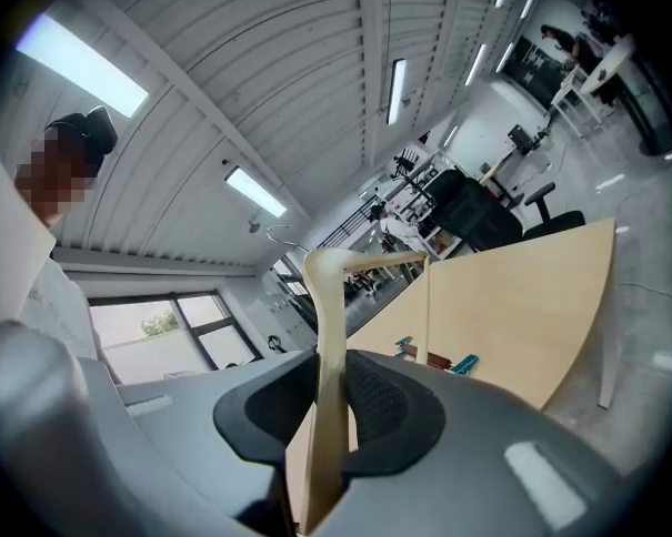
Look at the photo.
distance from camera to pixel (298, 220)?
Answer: About 3.69 metres from the camera.
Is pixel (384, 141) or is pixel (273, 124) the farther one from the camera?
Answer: I'd go with pixel (384, 141).
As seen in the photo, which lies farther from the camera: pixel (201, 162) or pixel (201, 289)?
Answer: Looks like pixel (201, 289).
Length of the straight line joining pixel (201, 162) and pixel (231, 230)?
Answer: Close to 1.27 metres.
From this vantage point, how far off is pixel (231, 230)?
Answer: The camera is 2.38 metres from pixel (231, 230).
